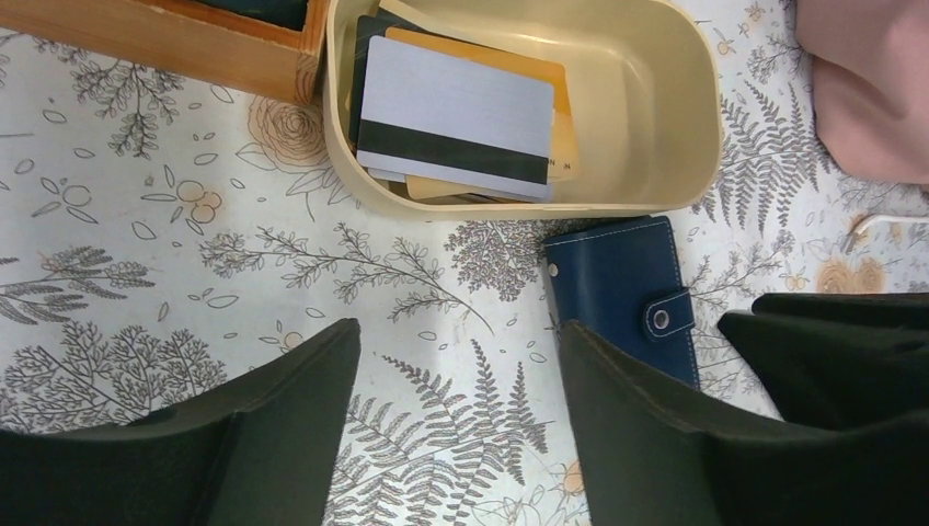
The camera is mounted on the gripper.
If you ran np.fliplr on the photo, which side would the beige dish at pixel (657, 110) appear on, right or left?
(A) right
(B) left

(B)

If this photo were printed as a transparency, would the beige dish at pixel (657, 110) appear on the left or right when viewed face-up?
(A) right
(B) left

(A)

